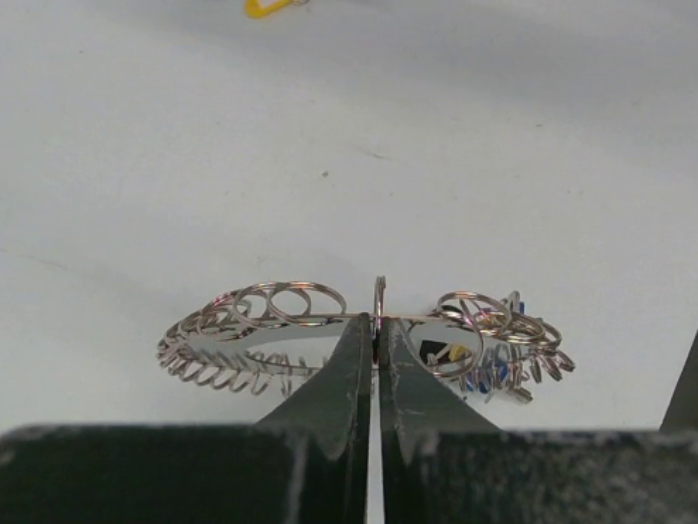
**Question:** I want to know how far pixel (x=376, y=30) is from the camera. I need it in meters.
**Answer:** 0.394

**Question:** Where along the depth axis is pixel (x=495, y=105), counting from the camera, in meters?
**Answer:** 0.365

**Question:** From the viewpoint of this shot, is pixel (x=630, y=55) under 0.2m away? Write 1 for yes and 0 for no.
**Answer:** 0

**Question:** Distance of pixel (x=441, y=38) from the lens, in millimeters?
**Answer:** 385

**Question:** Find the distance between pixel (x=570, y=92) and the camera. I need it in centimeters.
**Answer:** 36.1

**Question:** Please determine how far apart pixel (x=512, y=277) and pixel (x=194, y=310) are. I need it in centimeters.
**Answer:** 19.8

